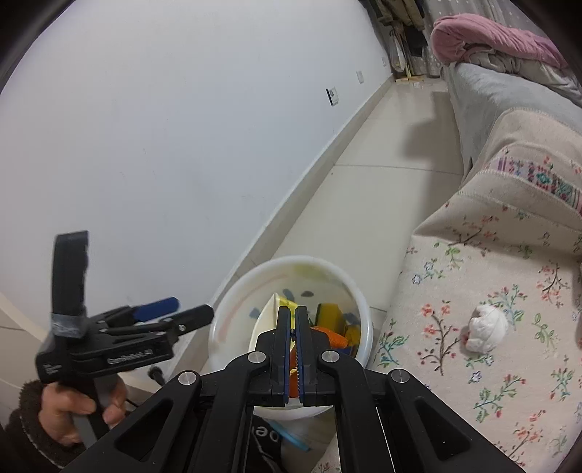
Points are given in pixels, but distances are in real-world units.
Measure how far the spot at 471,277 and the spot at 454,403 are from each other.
112 millimeters
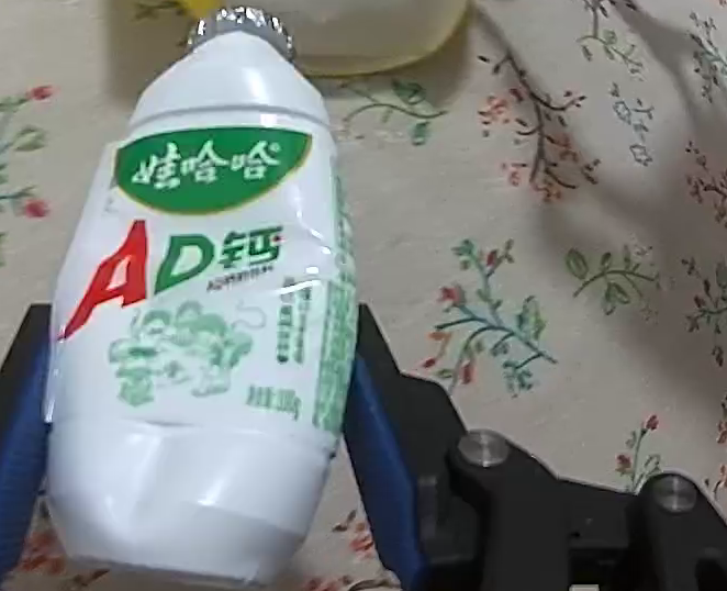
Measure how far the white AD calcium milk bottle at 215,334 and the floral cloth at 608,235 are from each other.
163 millimeters
